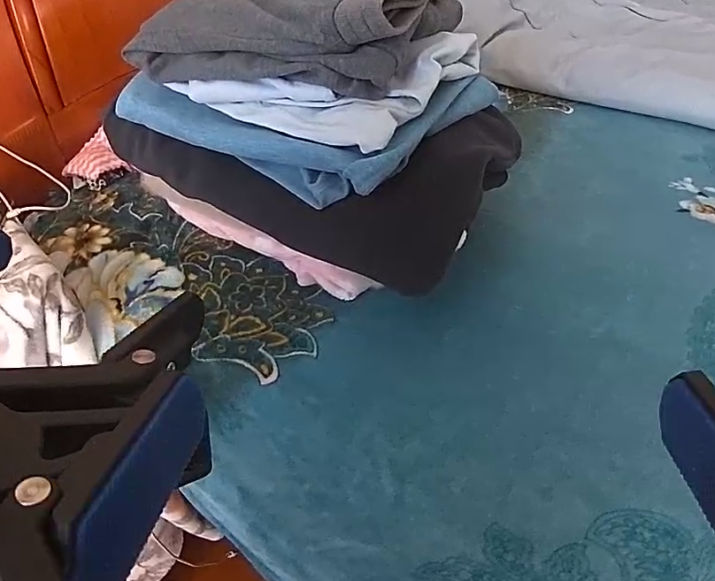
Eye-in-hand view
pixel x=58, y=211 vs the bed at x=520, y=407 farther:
pixel x=58, y=211
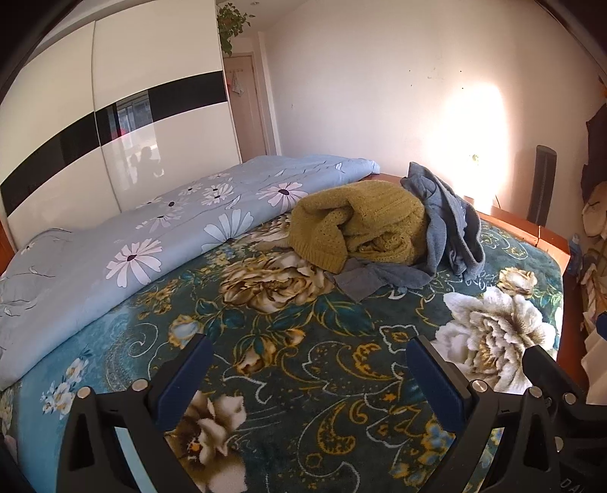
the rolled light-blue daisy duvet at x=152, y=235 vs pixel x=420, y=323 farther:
the rolled light-blue daisy duvet at x=152, y=235
